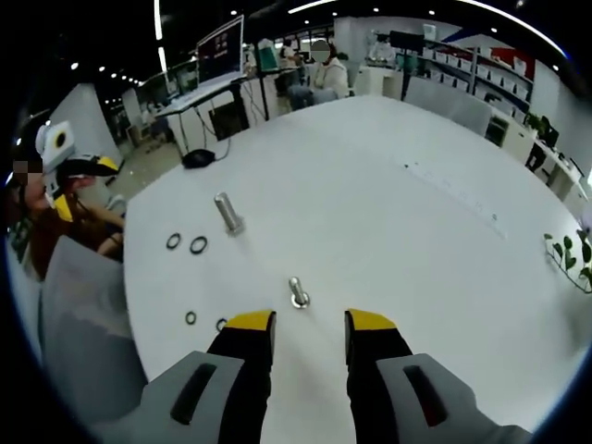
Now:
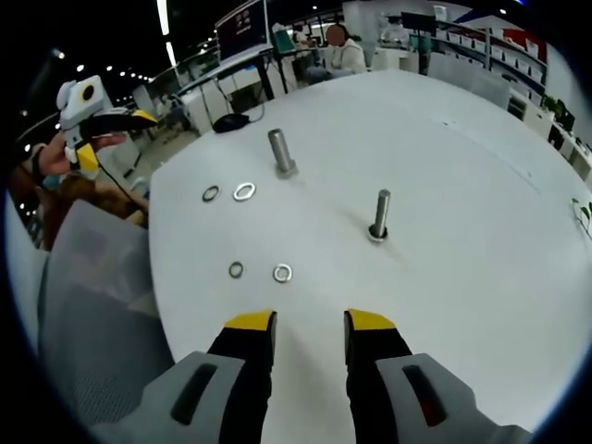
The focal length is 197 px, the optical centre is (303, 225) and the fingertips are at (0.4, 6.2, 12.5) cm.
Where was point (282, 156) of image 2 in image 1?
[228, 216]
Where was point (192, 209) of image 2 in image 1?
[158, 255]
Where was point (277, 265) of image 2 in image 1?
[221, 317]
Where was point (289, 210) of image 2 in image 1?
[232, 269]
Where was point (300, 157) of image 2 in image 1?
[250, 211]
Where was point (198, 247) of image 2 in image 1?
[162, 292]
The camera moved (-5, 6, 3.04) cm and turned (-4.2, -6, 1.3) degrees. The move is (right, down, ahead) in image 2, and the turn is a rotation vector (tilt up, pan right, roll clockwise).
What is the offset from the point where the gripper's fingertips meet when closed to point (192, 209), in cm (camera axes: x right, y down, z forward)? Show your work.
In image 1: (158, 255)
Lens distortion: too large to triangulate
Depth by eye ≈ 27.4 cm
Right of the camera ≈ -17.5 cm
Down from the camera ≈ -2.6 cm
From the fingertips = (right, down, depth) - fingertips = (-17.5, -2.6, 27.4) - (0.4, 6.2, 12.5) = (-17.9, -8.8, 14.9) cm
Between the fingers? no
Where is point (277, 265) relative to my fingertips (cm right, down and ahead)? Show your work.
In image 1: (221, 317)
Lens distortion: too large to triangulate
Depth by eye ≈ 18.9 cm
Right of the camera = (x - centre x) * depth / focal length = (277 - 303) * 18.9 / 197 = -2.5 cm
Down from the camera = (y - centre y) * depth / focal length = (265 - 225) * 18.9 / 197 = 3.8 cm
From the fingertips = (right, down, depth) - fingertips = (-2.5, 3.8, 18.9) - (0.4, 6.2, 12.5) = (-2.9, -2.4, 6.4) cm
Between the fingers? no
